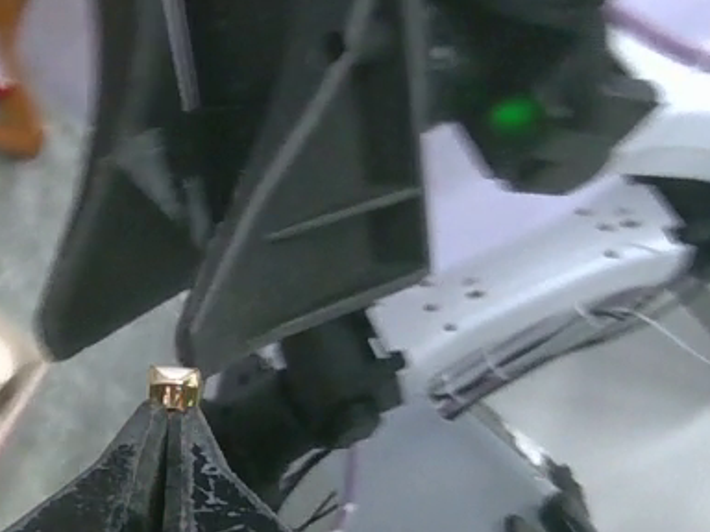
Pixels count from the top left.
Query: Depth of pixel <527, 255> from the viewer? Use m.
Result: 0.544 m
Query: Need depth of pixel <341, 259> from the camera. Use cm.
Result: 20.2 cm
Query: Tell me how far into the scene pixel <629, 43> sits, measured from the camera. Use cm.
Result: 39.8 cm
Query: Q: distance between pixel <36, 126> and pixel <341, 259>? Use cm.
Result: 48.2 cm
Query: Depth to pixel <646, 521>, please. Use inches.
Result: 52.8 in
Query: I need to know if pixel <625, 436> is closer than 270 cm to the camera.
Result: Yes
